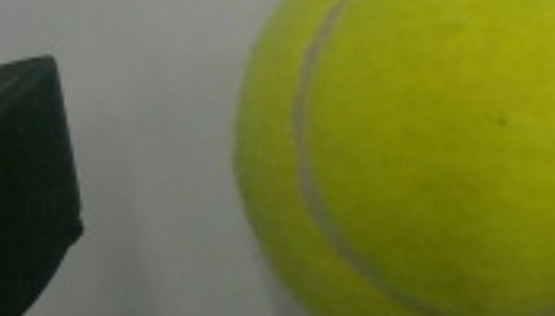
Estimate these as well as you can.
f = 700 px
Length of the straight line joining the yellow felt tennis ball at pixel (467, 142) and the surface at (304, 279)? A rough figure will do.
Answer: 3 cm
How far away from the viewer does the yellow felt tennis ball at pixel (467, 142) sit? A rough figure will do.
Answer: 7 cm
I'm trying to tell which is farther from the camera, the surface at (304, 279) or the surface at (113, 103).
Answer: The surface at (113, 103)
